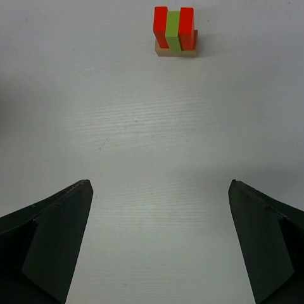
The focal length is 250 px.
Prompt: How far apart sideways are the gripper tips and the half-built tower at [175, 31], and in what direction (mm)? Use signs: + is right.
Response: +16

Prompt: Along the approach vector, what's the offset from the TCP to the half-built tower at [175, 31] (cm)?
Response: 17

